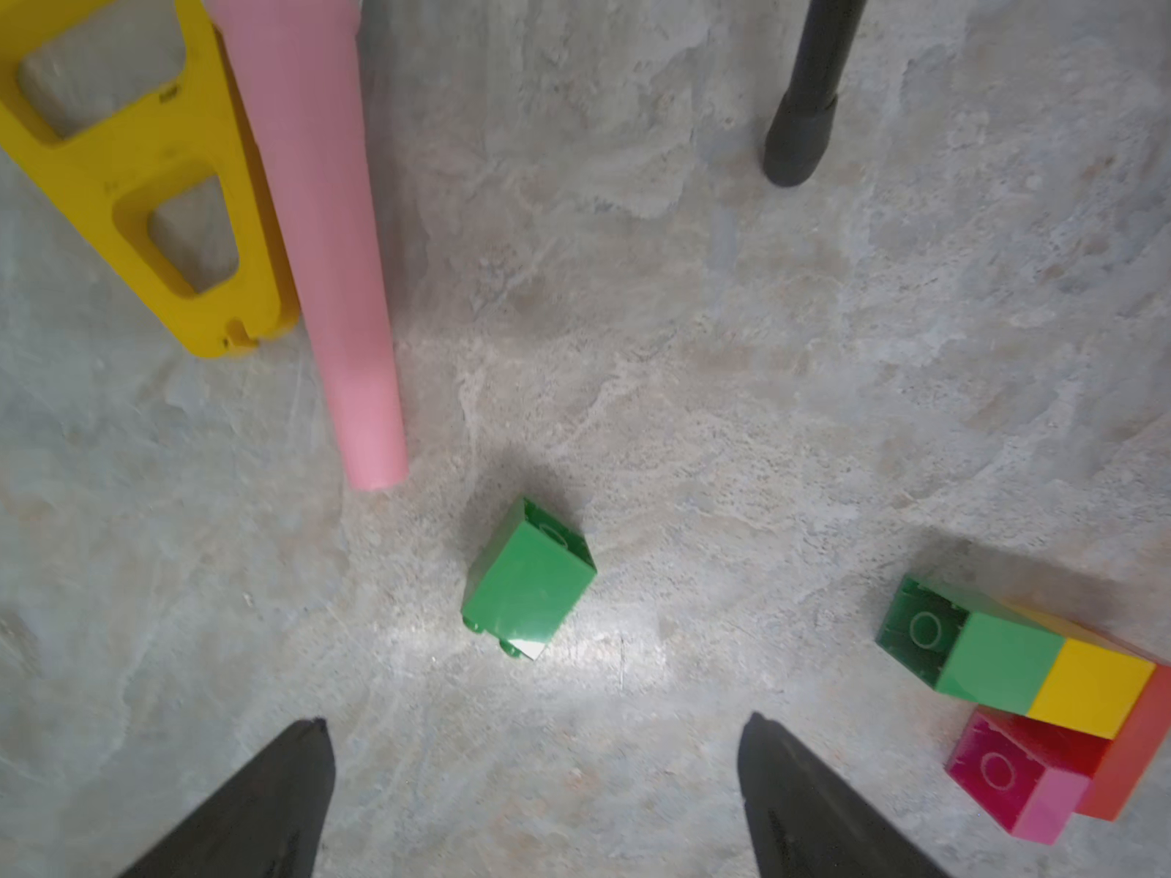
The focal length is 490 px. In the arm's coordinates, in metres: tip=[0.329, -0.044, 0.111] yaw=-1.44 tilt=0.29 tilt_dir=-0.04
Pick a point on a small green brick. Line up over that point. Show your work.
Small green brick: pixel (535, 571)
Spot straight below the gripper: (527, 580)
Gap right in the image ≈ 0.003 m
Gap up in the image ≈ 0.003 m
Image right, in the arm's axes = (cos(yaw), sin(yaw)) = (cos(-1.44), sin(-1.44)) = (0.130, -0.991)
Image up, in the arm's axes = (-sin(yaw), cos(yaw)) = (0.991, 0.130)
Move = gap right × image right + gap up × image up = 0.003 × (0.130, -0.991) + 0.003 × (0.991, 0.130) = (0.003, -0.003) m
New position = tip + move = (0.329, -0.044) + (0.003, -0.003) = (0.332, -0.047) m
Distance to move = √(0.003² + (-0.003)²) = 0.004 m
Lined up to begin with (within 0.02 m)? 0.004 < 0.02, so yes
